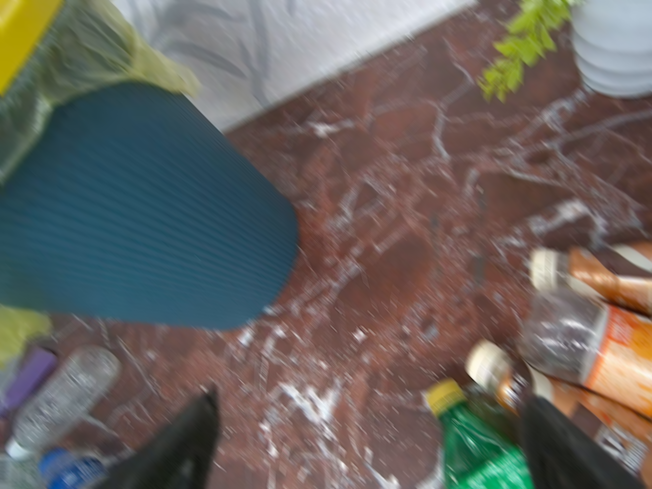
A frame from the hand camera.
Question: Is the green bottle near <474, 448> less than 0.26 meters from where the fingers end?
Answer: yep

